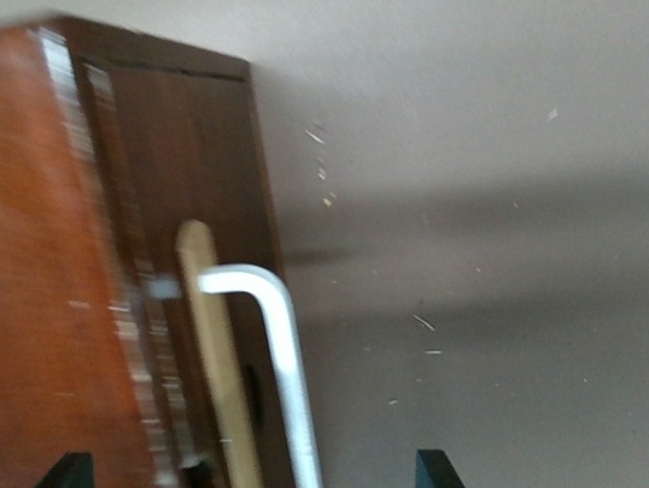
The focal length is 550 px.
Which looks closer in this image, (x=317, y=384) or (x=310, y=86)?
(x=310, y=86)

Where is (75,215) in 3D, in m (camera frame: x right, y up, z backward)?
(-0.073, 0.008, -0.155)

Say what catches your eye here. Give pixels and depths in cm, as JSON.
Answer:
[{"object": "drawer", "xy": [194, 273], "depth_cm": 20.1}]

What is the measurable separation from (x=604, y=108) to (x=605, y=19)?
4.8 cm

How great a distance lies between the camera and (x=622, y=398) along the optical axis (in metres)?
0.371

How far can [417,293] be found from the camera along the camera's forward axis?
1.210ft

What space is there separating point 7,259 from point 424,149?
0.821 feet

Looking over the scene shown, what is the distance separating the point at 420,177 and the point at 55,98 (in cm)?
24.2

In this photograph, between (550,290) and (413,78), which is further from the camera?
(550,290)

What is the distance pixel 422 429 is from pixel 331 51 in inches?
10.40

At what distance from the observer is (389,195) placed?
354 millimetres

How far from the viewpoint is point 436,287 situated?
14.42 inches

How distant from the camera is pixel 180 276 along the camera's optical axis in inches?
7.61

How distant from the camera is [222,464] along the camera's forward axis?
0.206 metres

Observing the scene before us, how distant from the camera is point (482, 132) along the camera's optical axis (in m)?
0.339

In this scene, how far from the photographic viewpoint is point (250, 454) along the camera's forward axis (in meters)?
0.222

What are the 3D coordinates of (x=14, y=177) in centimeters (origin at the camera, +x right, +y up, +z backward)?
(-9.1, 1.9, -15.5)

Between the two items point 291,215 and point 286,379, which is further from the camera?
point 291,215
